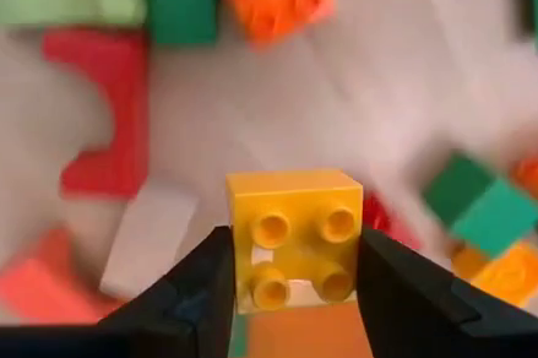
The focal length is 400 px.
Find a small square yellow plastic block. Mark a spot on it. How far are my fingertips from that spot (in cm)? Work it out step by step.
Where the fingertips would meet: at (295, 254), depth ≈ 10.9 cm
Small square yellow plastic block: at (294, 207), depth ≈ 9.4 cm
Forward = object depth - fingertip depth = 9.4 - 10.9 = -1.5 cm
Right of the fingertips ≈ -0.2 cm
Down from the fingertips ≈ -1.3 cm
Distance = √(forward² + right² + down²) = √((-1.5)² + (-0.2)² + (-1.3)²) = 2.0 cm
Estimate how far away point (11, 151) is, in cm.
18.0
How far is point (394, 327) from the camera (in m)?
0.08
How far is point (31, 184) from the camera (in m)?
0.19
